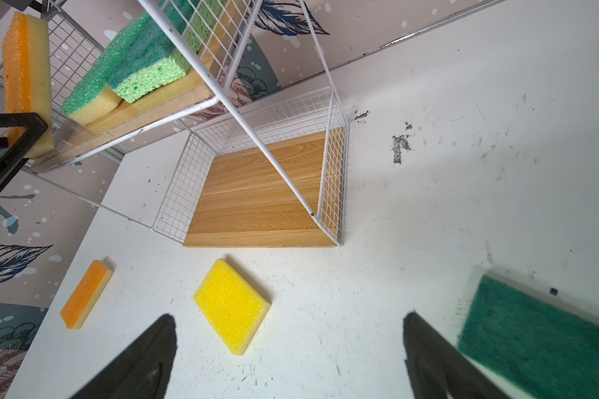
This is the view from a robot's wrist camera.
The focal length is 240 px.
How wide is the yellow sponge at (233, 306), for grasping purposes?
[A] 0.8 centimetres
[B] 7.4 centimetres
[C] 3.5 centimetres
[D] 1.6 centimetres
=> B
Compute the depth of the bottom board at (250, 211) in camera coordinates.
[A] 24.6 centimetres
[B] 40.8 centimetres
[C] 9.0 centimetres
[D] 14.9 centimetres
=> B
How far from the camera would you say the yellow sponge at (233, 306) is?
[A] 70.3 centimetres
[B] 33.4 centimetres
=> B
